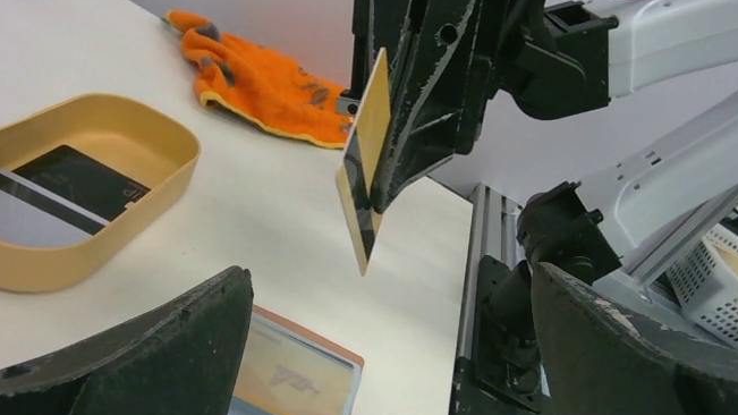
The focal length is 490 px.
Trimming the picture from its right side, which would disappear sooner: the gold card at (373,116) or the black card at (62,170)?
The gold card.
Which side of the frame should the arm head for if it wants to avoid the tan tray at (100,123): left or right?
Right.
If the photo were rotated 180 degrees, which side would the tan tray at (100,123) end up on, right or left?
Right.
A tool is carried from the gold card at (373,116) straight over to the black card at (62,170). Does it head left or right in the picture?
Left.
